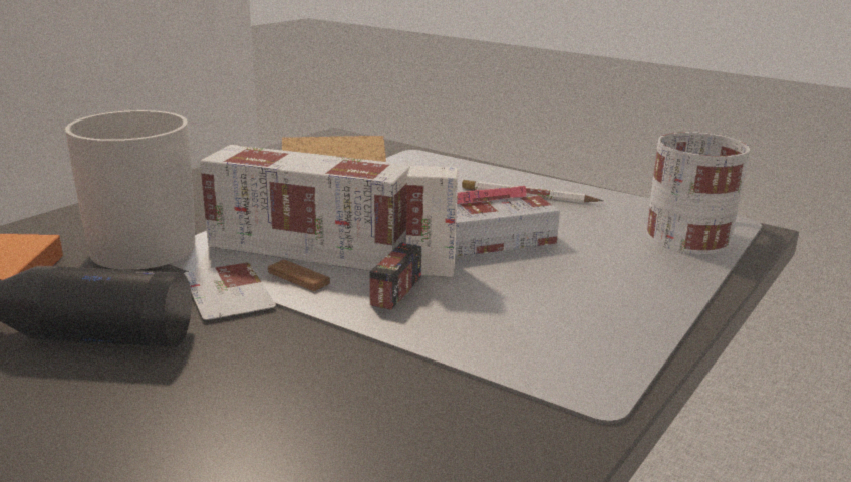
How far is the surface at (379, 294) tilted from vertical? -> 0°
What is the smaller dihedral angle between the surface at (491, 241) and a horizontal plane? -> 90°
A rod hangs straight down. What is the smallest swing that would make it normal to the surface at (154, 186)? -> 89°
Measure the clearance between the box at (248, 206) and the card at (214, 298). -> 0.02 m
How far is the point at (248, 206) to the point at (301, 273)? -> 0.08 m
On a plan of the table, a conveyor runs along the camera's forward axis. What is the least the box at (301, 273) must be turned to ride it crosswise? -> 38°
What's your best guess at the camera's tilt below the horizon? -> 23°
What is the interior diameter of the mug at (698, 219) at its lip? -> 0.07 m
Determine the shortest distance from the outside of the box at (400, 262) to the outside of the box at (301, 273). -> 0.04 m
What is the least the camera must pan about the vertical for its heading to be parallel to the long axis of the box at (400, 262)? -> 21°
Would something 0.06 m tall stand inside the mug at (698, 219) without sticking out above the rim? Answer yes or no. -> yes
